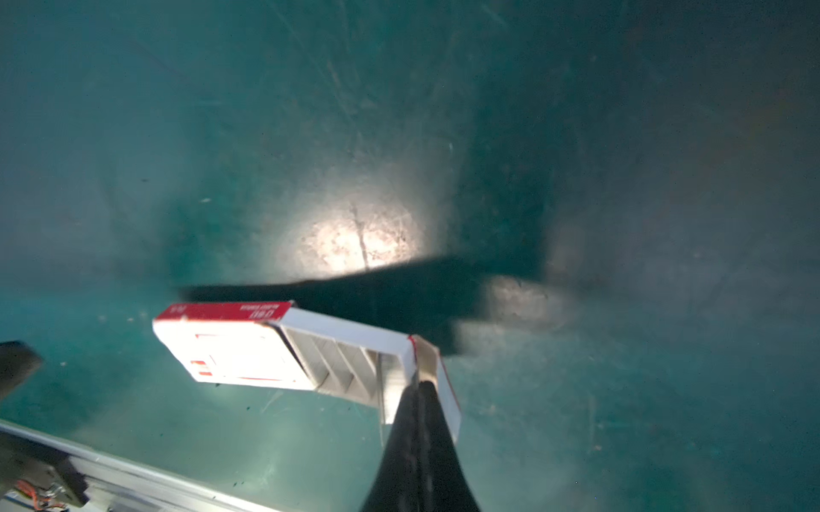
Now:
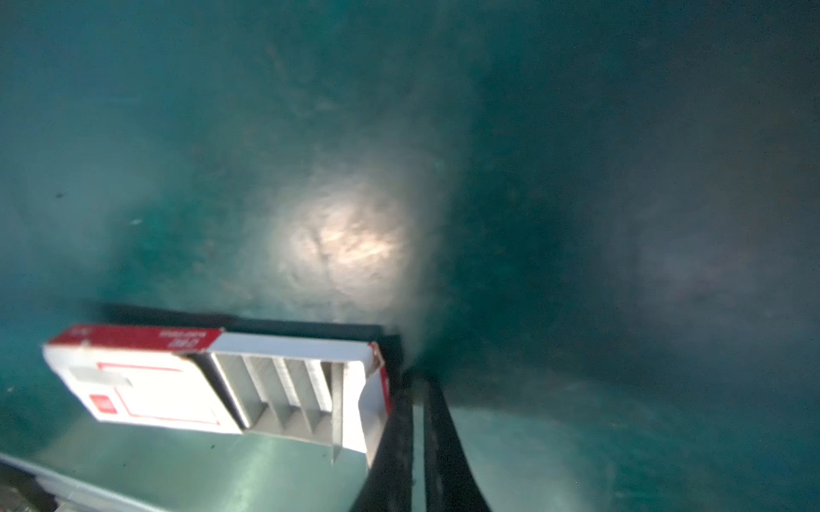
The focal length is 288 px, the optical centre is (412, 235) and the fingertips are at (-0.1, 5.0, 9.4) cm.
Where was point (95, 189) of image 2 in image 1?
[176, 174]
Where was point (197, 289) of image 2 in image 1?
[252, 257]
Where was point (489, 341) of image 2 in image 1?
[489, 290]
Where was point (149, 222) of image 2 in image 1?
[217, 200]
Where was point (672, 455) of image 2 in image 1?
[639, 384]
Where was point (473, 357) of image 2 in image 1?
[478, 305]
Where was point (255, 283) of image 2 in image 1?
[301, 249]
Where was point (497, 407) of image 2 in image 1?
[498, 350]
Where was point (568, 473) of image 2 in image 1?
[557, 408]
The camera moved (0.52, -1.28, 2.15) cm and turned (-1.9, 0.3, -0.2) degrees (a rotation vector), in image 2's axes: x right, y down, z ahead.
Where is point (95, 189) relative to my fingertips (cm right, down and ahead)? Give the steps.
In image 1: (176, 174)
Lens distortion: small
Without the rotation = (176, 174) rotated by (1.9, -0.3, 0.2) degrees = (172, 163)
Shift in x = 172 - 95 = 77 px
Pixels from centre = 172 - 412 = -240 px
Depth = (focal length * move right - pixels from centre * move ahead) / shift = (288 * 0.52 - (-240) * 2.15) / 77 = (149.76 - (-516)) / 77 = 665.76 / 77 = 8.6 cm
Right of the camera = (x - centre x) * depth / focal length = (95 - 412) * 8.6 / 288 = -9.5 cm
Down from the camera = (y - centre y) * depth / focal length = (189 - 235) * 8.6 / 288 = -1.4 cm
Offset = (right, down, depth) - fingertips = (-9.5, -1.4, 8.6) - (-0.1, 5.0, 9.4) = (-9.4, -6.4, -0.8) cm
Is that point where the fingertips would close? no
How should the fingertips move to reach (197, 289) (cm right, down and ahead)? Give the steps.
In image 1: (252, 257)
Lens distortion: small
Without the rotation = (252, 257) rotated by (1.9, -0.3, 0.2) degrees = (250, 247)
Shift in x = 250 - 197 = 53 px
Pixels from centre = 250 - 412 = -162 px
Depth = (focal length * move right - pixels from centre * move ahead) / shift = (288 * 0.52 - (-162) * 2.15) / 53 = (149.76 - (-348.3)) / 53 = 498.06 / 53 = 9.4 cm
Right of the camera = (x - centre x) * depth / focal length = (197 - 412) * 9.4 / 288 = -7.0 cm
Down from the camera = (y - centre y) * depth / focal length = (289 - 235) * 9.4 / 288 = 1.8 cm
Offset = (right, down, depth) - fingertips = (-7.0, 1.8, 9.4) - (-0.1, 5.0, 9.4) = (-6.9, -3.2, 0.0) cm
Is that point where the fingertips would close? no
